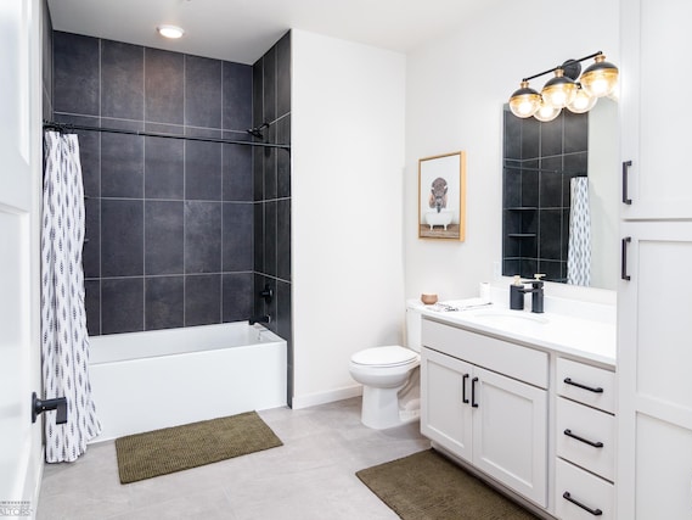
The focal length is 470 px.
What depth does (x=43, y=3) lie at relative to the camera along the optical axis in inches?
109

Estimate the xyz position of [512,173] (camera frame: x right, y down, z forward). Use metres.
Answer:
(1.02, -0.53, 2.87)

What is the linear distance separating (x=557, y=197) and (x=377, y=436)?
1.81m

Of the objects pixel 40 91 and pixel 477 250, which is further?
pixel 477 250

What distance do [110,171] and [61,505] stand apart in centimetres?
237

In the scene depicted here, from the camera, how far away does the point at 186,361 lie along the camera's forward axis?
3194mm

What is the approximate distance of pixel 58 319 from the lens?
2672 mm

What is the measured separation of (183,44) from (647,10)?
3.25 meters

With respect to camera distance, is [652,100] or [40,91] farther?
[40,91]

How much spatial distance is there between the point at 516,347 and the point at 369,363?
1.13 m

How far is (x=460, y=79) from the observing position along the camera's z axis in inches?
126

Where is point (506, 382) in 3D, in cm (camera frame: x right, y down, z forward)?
(74, 57, 217)

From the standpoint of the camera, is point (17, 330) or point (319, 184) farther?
point (319, 184)

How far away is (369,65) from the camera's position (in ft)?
12.0

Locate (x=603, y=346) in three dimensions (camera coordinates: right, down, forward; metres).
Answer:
(1.03, 0.35, 1.88)

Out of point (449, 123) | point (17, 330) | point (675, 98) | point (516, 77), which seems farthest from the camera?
point (449, 123)

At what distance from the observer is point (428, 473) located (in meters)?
2.53

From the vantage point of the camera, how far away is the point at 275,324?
374 centimetres

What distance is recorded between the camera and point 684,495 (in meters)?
1.40

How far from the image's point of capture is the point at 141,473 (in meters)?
2.55

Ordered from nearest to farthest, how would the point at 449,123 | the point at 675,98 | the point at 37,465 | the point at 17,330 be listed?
the point at 17,330 < the point at 675,98 < the point at 37,465 < the point at 449,123

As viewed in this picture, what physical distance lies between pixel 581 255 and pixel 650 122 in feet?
3.71

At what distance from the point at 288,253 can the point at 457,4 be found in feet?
6.54
